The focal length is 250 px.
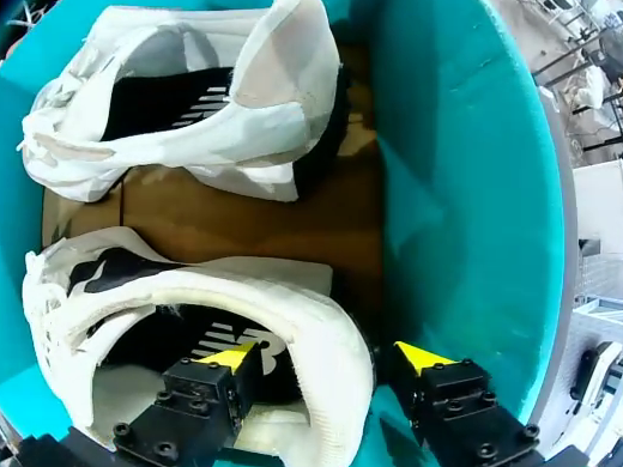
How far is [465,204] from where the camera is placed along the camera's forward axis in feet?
0.271

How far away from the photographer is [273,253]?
17.0cm

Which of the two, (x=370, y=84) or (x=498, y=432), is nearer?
(x=498, y=432)

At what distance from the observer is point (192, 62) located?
0.124 metres

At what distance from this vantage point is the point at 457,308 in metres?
0.087

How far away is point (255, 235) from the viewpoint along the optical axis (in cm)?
17.0

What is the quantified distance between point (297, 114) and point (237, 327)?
11.2 cm

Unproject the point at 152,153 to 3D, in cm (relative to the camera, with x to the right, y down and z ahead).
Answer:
(-6.5, -3.4, 8.5)

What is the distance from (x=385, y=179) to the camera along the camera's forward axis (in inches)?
6.53

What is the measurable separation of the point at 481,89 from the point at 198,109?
0.143m

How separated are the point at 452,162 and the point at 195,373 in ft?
0.413

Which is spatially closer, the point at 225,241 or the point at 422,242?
the point at 422,242

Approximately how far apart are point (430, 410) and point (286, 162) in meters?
0.124

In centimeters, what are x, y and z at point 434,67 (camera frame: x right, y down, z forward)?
(5.5, -7.9, 8.9)

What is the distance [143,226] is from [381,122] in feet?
0.642

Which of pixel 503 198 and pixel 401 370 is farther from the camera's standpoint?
pixel 401 370

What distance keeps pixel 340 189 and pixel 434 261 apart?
0.290 feet

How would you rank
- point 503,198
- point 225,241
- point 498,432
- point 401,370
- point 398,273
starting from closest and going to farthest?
1. point 498,432
2. point 503,198
3. point 401,370
4. point 398,273
5. point 225,241

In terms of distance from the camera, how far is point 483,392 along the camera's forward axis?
5.4cm

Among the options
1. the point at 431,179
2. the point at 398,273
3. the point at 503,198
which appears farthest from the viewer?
the point at 398,273

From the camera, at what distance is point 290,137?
0.099 metres

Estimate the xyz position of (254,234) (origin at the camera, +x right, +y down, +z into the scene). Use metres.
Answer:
(-0.039, 0.000, 0.170)

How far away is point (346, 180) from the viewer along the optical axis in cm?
17.5
